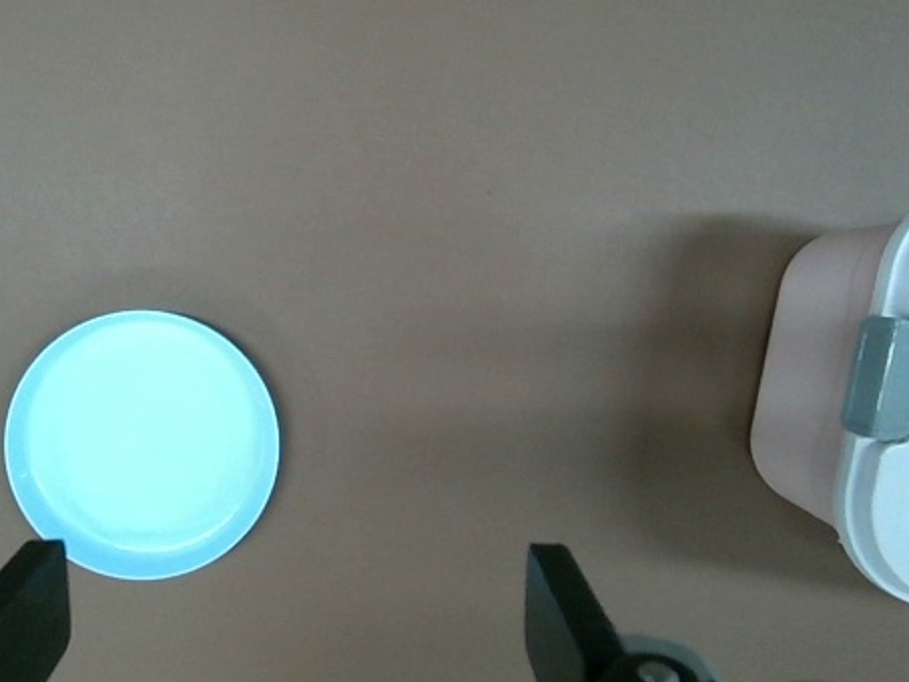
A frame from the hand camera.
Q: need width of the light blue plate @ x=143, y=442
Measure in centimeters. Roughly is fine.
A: 19 cm
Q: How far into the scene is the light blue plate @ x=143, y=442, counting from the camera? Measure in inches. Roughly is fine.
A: 21 in
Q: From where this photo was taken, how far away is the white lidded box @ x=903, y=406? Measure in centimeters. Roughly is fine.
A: 41 cm
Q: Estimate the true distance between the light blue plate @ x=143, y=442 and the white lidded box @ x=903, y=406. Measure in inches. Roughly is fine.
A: 18 in
